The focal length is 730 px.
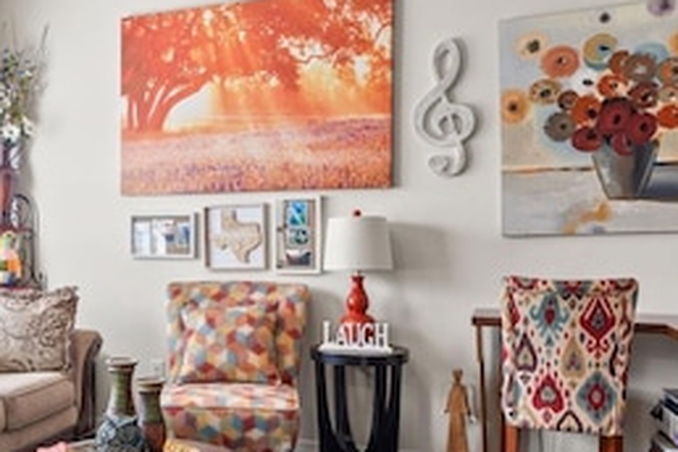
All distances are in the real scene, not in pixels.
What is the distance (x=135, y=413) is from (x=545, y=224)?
2.32 meters

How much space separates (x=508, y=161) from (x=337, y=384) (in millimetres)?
1380

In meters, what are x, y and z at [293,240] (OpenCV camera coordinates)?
(-0.28, 0.08, 4.01)

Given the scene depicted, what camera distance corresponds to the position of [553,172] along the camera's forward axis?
3.77 m

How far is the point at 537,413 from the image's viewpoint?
10.5ft

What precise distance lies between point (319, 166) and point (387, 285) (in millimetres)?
722

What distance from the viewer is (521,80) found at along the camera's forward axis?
3805 millimetres

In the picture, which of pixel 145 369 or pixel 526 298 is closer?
pixel 526 298

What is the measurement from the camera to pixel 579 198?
12.3 feet

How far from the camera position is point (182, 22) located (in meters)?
4.14

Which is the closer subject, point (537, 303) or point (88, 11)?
point (537, 303)

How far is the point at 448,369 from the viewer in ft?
12.7

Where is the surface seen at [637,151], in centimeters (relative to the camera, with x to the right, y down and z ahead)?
(132, -33, 372)

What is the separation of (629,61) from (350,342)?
6.00 feet

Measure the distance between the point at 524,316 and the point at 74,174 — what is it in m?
2.70

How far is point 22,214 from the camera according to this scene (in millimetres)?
4309

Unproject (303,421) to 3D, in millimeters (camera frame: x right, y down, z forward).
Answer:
(-218, 1077, 3997)

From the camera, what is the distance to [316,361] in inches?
143

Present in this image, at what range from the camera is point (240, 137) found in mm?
4062

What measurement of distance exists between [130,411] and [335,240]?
5.78 ft
